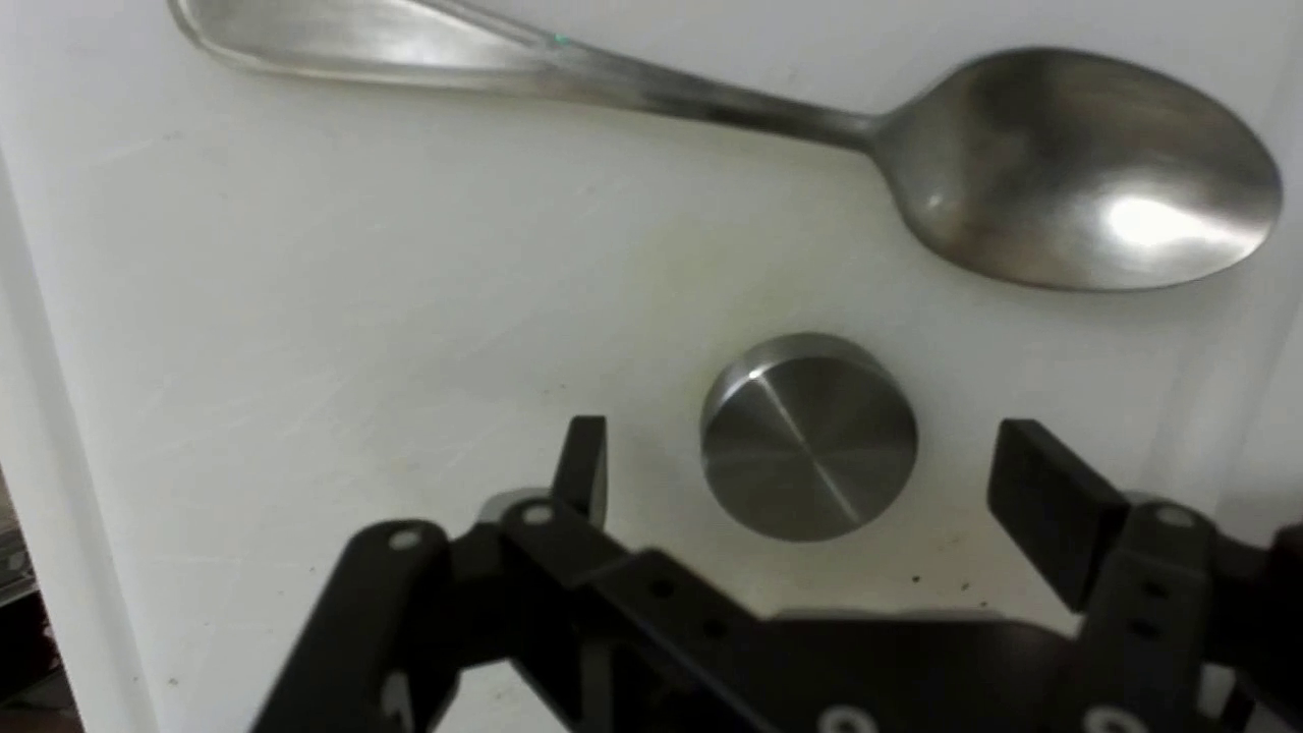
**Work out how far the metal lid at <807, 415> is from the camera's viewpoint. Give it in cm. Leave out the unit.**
15.2

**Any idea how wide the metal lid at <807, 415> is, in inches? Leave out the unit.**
1.7

